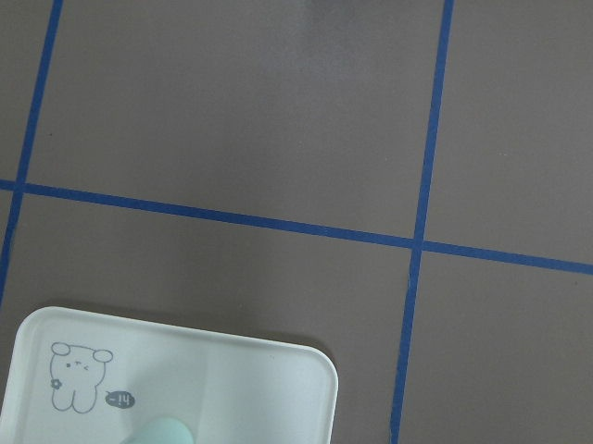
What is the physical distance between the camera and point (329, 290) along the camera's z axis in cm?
43.0

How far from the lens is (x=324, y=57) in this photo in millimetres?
444

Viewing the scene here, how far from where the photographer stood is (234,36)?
0.444m

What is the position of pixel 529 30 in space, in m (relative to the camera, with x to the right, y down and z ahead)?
(0.246, -0.201, 0.451)

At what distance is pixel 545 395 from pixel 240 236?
0.347 meters

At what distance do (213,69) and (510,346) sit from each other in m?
0.414

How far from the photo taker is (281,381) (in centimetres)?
42.0

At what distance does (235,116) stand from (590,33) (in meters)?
0.387

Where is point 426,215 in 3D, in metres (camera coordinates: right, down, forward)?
(0.133, -0.006, 0.437)

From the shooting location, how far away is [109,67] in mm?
439

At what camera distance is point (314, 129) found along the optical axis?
1.443 ft

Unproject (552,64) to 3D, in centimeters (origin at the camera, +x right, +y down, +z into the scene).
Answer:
(27.0, -16.5, 44.9)

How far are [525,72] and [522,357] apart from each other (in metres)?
0.295

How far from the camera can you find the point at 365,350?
1.401 feet

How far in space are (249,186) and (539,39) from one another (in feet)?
1.127

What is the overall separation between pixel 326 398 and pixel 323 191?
20.5 centimetres

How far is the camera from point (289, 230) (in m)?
0.433

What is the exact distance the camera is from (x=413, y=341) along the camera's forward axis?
1.407ft
